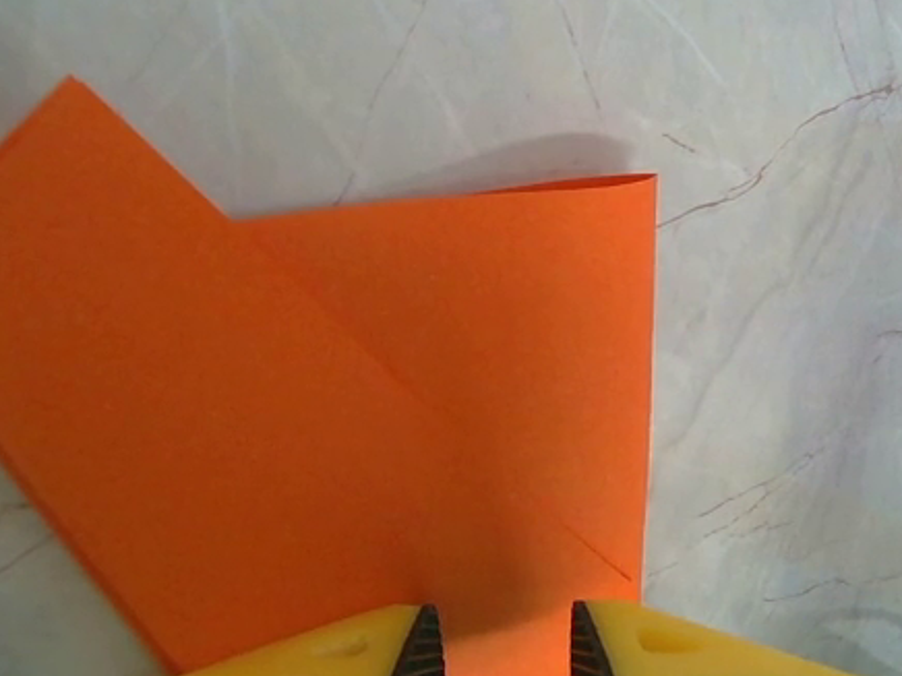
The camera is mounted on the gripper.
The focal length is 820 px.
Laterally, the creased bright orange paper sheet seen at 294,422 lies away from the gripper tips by 2 centimeters left.
